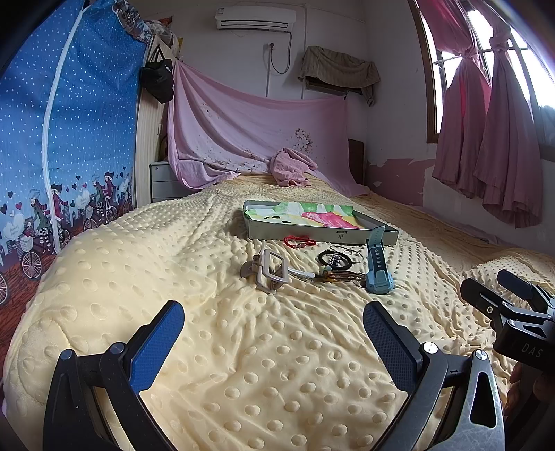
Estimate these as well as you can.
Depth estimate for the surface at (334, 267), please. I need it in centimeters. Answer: 32.5
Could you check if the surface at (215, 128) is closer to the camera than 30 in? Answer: No.
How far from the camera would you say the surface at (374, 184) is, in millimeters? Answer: 1833
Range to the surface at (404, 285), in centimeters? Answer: 27.1
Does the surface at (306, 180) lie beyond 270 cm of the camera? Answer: No.
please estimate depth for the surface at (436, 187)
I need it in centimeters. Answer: 106.8
